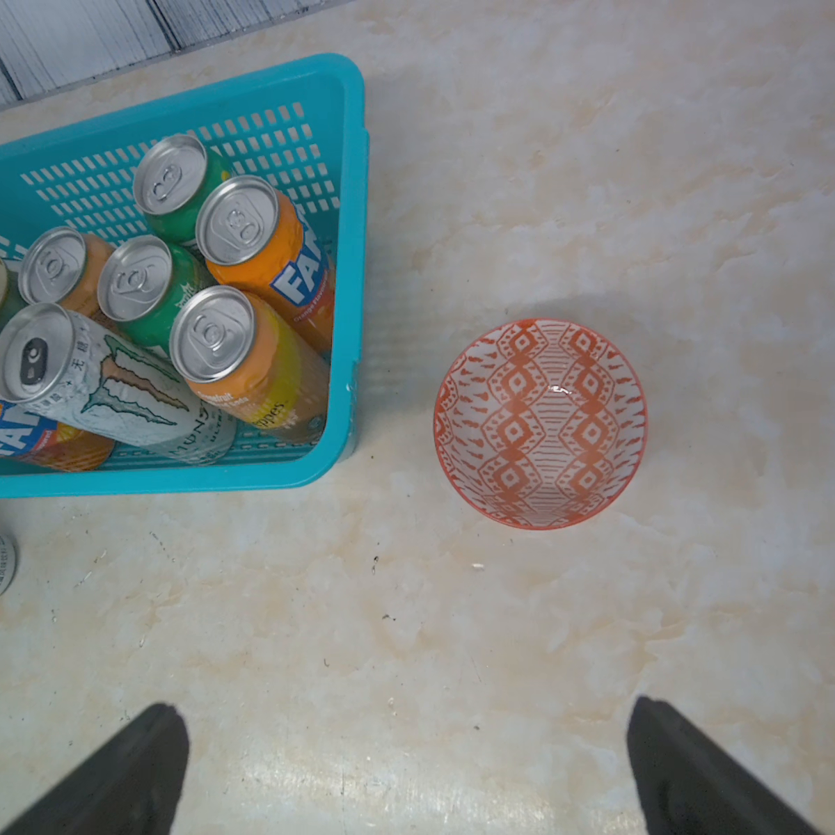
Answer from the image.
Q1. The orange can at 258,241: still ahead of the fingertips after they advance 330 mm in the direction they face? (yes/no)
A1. no

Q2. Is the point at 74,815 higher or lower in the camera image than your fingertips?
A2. lower

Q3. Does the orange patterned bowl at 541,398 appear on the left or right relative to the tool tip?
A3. right

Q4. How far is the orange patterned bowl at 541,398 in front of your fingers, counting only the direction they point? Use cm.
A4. 22.0 cm

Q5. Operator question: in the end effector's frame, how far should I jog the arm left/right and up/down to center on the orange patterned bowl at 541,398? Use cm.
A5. 8.3 cm right and 2.4 cm down

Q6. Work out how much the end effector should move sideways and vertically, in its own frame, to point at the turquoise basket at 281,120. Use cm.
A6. 9.3 cm left and 13.0 cm up

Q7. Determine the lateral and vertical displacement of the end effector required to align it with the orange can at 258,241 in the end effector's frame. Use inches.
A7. 3.5 in left and 2.5 in up

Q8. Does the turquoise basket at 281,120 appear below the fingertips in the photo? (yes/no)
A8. no

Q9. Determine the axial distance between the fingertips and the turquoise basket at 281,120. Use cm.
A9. 32.0 cm

